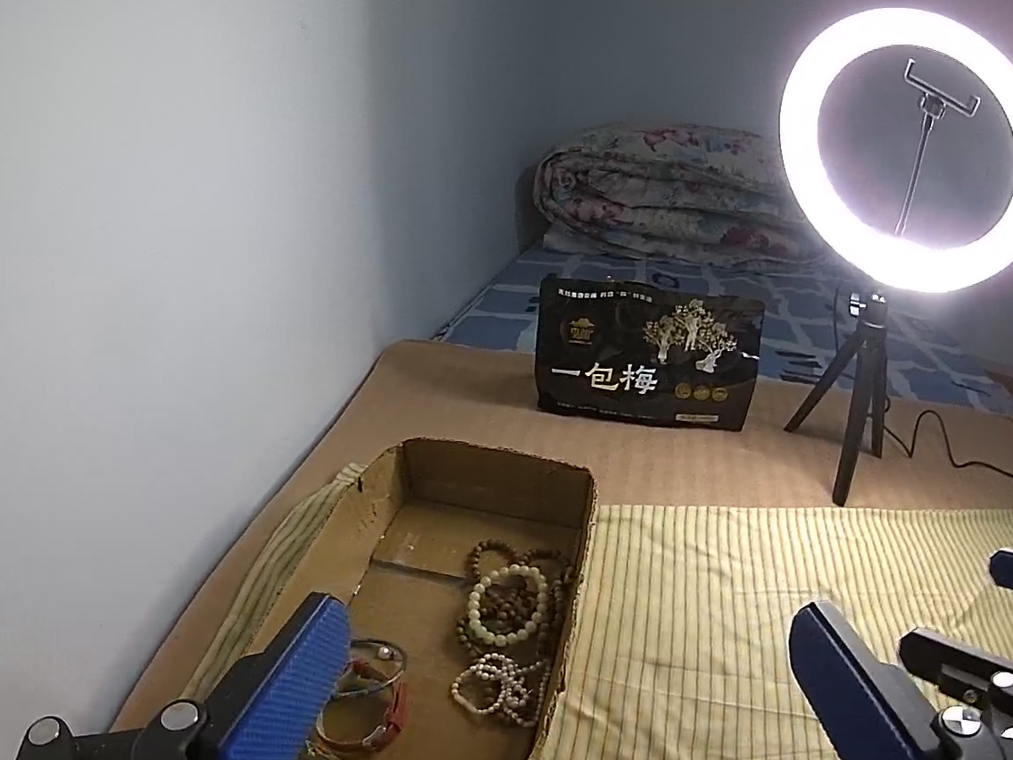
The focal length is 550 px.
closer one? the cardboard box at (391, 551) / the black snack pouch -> the cardboard box
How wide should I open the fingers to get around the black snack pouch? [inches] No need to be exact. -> about 6 in
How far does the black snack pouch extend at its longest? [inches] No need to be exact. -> about 9 in
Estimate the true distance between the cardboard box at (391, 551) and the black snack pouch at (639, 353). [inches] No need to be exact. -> about 12 in
